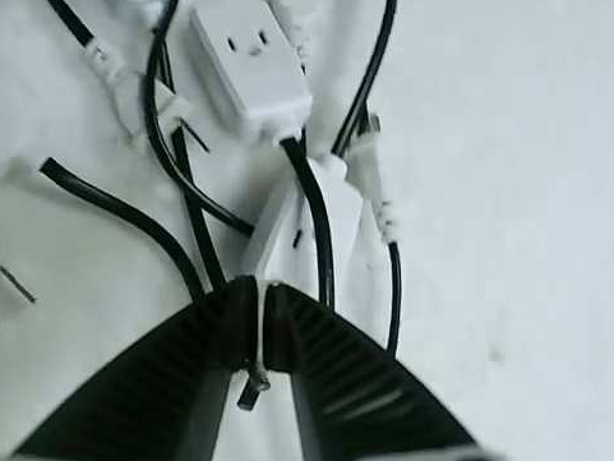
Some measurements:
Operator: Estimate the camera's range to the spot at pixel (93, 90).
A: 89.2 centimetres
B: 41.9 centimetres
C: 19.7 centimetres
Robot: C
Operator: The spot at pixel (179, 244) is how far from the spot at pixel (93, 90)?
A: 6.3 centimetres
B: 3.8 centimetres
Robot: A
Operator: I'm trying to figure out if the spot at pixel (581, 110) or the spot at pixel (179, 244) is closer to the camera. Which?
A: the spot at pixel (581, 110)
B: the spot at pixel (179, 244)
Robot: B
